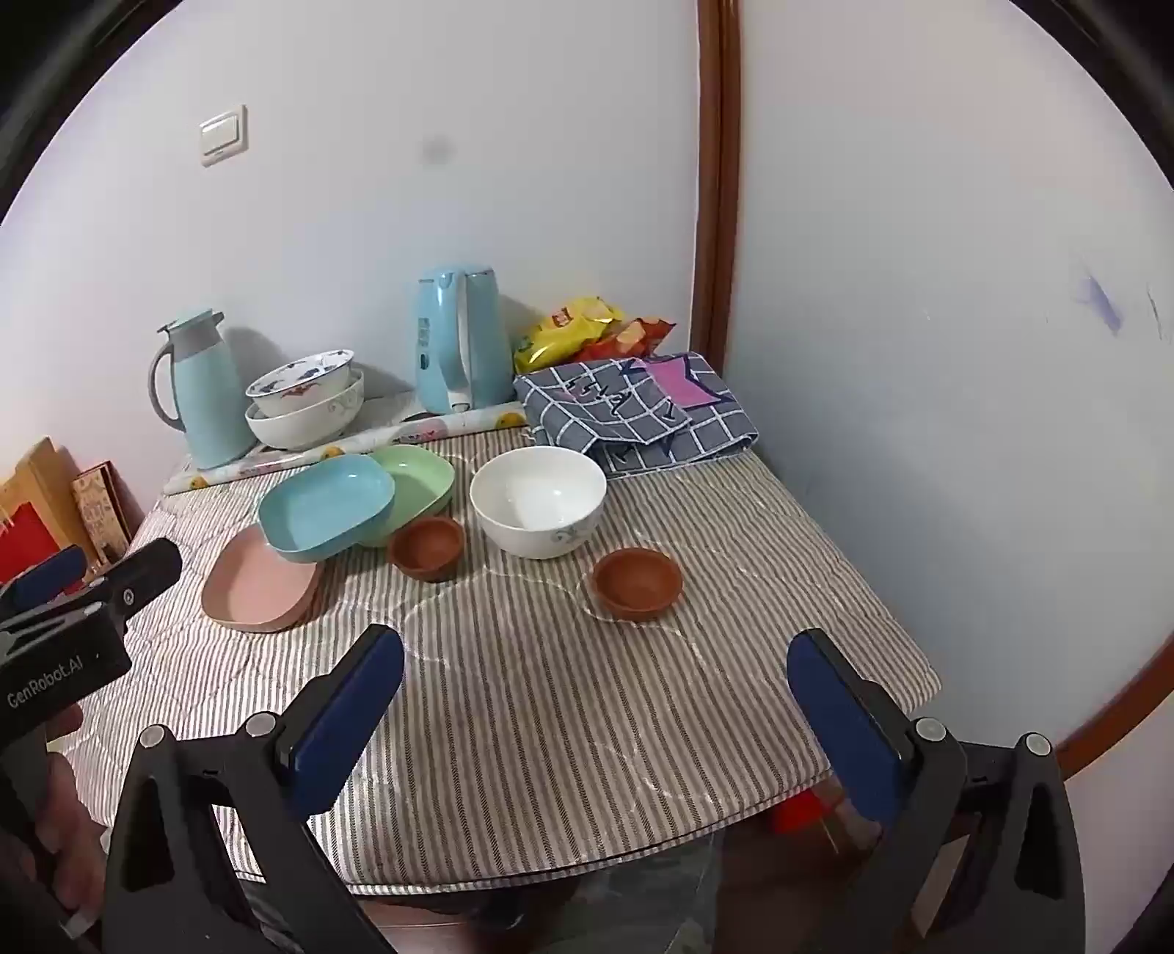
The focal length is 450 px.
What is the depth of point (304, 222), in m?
0.490
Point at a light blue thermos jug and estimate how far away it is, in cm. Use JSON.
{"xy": [210, 439], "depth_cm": 49.6}
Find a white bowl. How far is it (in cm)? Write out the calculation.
Pixel: (536, 501)
Edge pixels: (471, 502), (603, 502)
Span in the image = 603 − 471 = 132 px
Physical span ≈ 11.8 cm
Distance from the camera = focal length × physical span ÷ span in the image = 450 × 11.8 ÷ 132 = 40.2 cm
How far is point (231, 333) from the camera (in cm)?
53.6
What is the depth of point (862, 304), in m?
0.442
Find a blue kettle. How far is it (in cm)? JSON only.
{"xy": [462, 343], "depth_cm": 54.3}
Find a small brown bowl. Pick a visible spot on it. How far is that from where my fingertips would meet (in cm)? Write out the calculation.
Where the fingertips would meet: pixel (600, 625), depth ≈ 12.9 cm
Small brown bowl: pixel (637, 584), depth ≈ 37.5 cm
Forward = object depth − fingertip depth = 37.5 − 12.9 = 24.6 cm
Right of the fingertips ≈ 3.4 cm
Down from the fingertips ≈ 3.4 cm
Distance = √(forward² + right² + down²) = √(24.6² + 3.4² + 3.4²) = 25.1 cm
